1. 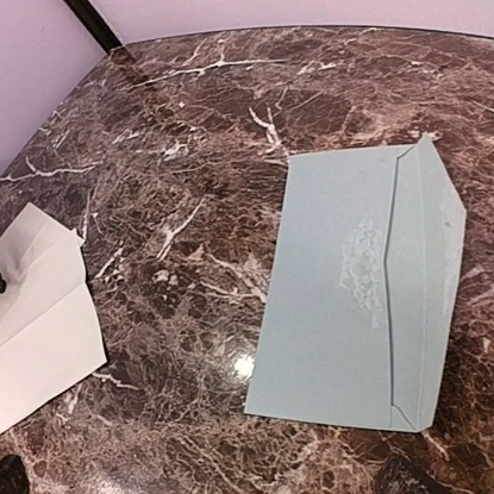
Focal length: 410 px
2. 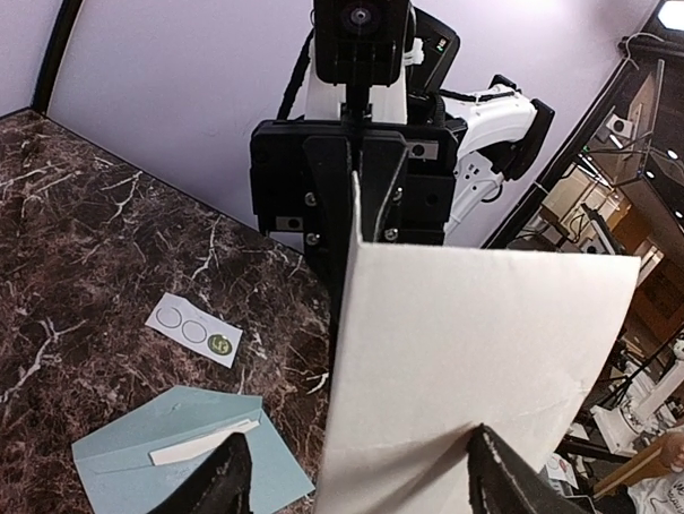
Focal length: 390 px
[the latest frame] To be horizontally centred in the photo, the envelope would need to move left.
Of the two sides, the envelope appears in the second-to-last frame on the right.
